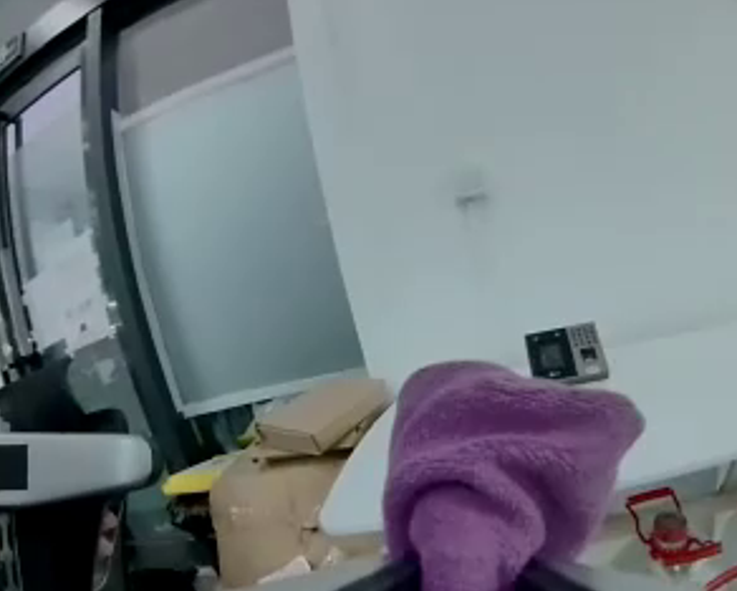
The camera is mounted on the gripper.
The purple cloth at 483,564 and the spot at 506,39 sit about 123.7cm from each other.
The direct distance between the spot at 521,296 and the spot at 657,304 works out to 41.4cm.
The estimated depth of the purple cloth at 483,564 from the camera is 7.8cm.
